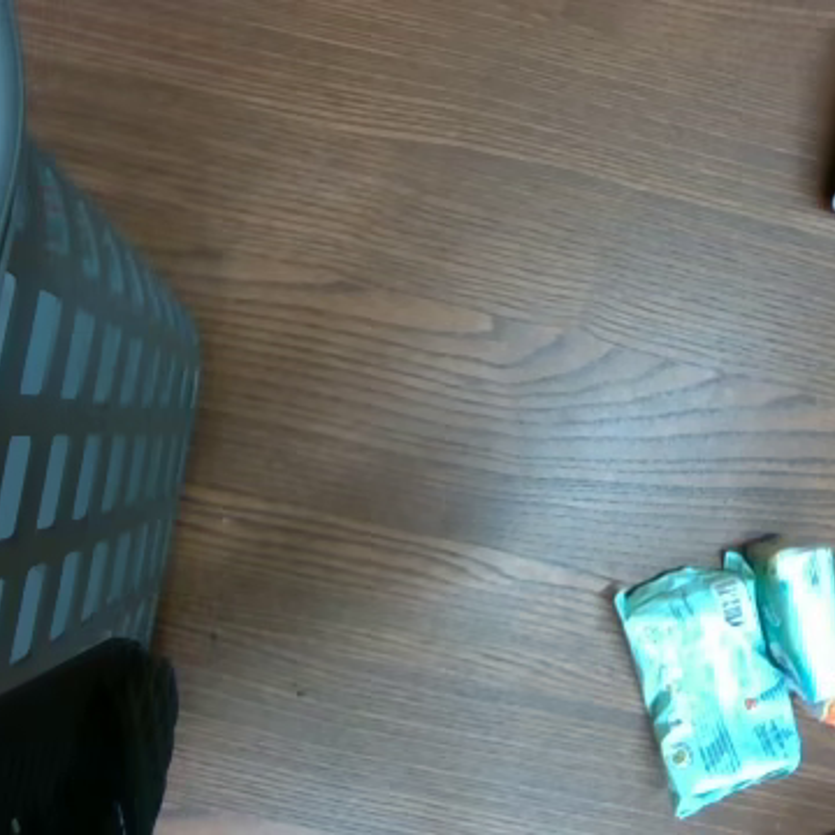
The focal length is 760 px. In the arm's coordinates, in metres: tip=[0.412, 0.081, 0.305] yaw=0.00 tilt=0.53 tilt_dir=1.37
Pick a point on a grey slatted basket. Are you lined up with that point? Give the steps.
Grey slatted basket: pixel (42, 427)
Spot straight below the gripper: (453, 515)
Offset right in the picture ≈ -0.111 m
Offset up in the picture ≈ 0.036 m
Picture right, in the arm's axes = (cos(yaw), sin(yaw)) = (cos(0.00), sin(0.00)) = (1.000, 0.000)
Picture up, in the arm's axes = (-sin(yaw), cos(yaw)) = (0.000, 1.000)
Move = offset right × picture right + offset up × picture up = -0.111 × (1.000, 0.000) + 0.036 × (0.000, 1.000) = (-0.111, 0.036) m
New position = tip + move = (0.412, 0.081) + (-0.111, 0.036) = (0.301, 0.117) m
Length of the move = √((-0.111)² + 0.036²) = 0.117 m
Lined up (within 0.02 m)? 0.117 ≥ 0.02, so no
